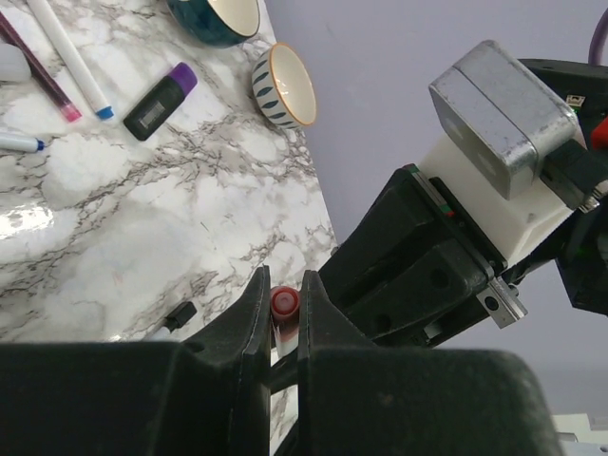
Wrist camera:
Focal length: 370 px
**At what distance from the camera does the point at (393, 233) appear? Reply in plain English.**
About 0.157 m.

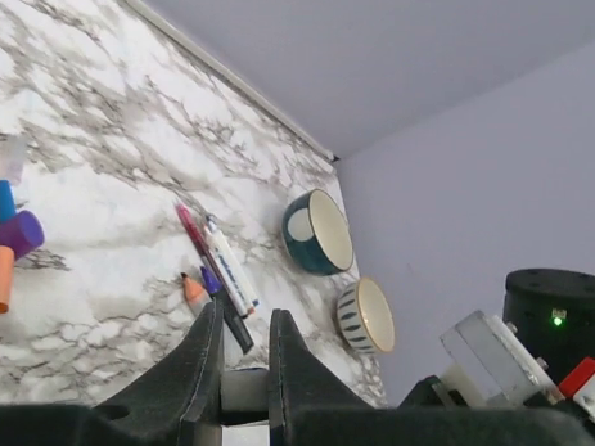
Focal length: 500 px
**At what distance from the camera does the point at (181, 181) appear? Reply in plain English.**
About 0.534 m.

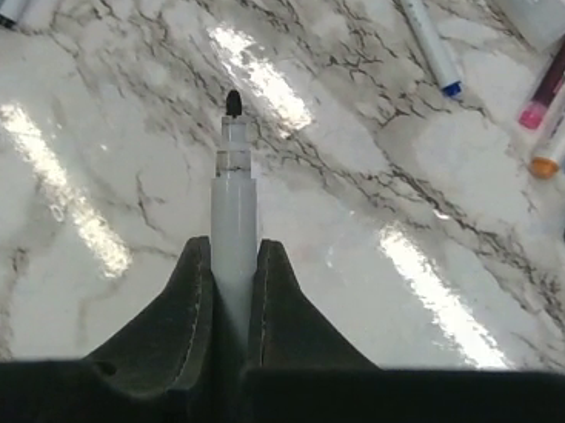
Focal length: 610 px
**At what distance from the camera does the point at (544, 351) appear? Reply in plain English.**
About 0.291 m.

